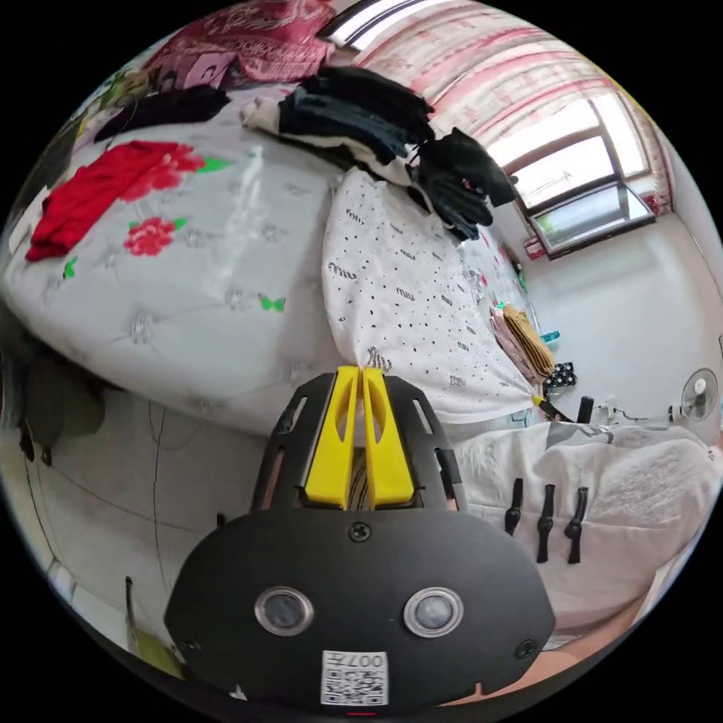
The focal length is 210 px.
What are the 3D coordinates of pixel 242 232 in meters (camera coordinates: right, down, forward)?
(-0.212, -0.236, 0.290)

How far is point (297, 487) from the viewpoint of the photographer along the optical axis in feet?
0.20

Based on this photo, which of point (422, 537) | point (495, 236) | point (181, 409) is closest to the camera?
point (422, 537)

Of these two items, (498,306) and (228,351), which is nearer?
(228,351)

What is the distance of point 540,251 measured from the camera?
1.74 metres

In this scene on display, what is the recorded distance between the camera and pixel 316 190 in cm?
41.6

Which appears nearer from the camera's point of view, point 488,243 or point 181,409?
point 181,409

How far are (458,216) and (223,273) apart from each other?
1021 mm

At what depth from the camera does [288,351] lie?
0.30 meters

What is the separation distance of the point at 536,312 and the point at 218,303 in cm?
296.6

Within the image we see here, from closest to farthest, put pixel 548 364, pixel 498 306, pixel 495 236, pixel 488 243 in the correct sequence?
pixel 548 364
pixel 498 306
pixel 488 243
pixel 495 236

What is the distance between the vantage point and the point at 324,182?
1.448 feet

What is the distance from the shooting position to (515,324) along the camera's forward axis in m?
0.84

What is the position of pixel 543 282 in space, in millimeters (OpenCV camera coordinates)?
(2216, -1052, 1934)

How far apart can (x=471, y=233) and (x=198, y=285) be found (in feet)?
3.72

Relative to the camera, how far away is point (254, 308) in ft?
0.92

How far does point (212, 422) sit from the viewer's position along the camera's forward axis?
25.4cm

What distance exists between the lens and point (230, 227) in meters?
0.28

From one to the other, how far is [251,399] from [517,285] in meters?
2.66

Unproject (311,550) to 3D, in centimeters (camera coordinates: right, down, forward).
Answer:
(-1.4, 4.7, 4.2)

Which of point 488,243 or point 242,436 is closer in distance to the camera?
point 242,436

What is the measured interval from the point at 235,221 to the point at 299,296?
0.19 m

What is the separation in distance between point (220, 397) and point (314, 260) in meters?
0.29
